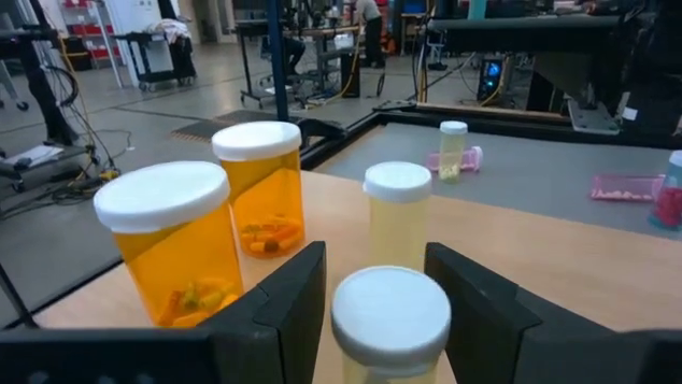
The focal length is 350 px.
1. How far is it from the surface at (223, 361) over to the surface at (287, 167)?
approximately 15.0 cm
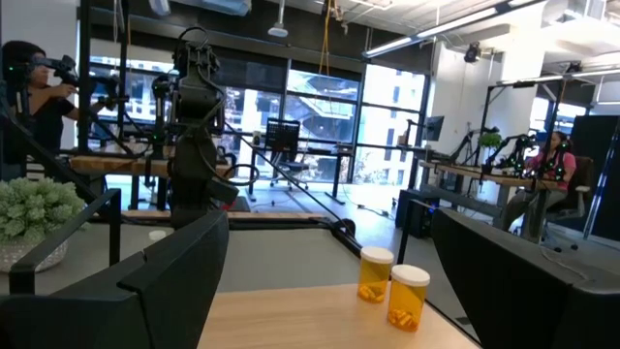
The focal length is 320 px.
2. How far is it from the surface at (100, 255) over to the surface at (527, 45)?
approximately 513.2 cm
